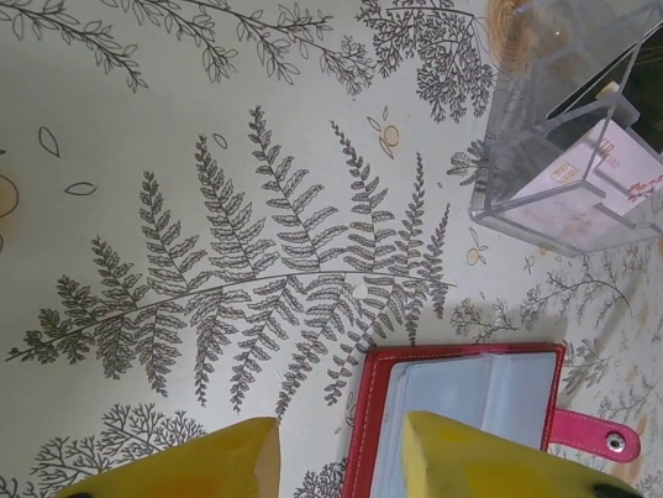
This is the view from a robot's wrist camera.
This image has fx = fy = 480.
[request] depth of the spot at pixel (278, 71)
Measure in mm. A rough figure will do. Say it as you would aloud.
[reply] One hundred forty-six millimetres.
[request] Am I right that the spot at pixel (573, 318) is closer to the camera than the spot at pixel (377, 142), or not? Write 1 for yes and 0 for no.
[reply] 0
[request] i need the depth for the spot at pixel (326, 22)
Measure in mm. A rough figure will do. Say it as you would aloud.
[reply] One hundred fifty-four millimetres.
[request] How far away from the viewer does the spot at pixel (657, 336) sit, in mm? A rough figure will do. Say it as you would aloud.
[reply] Three hundred ninety-four millimetres.
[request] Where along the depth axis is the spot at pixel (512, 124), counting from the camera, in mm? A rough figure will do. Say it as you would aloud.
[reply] Two hundred eleven millimetres.
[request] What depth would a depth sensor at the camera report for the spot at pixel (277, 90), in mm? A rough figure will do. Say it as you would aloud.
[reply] One hundred forty-six millimetres.
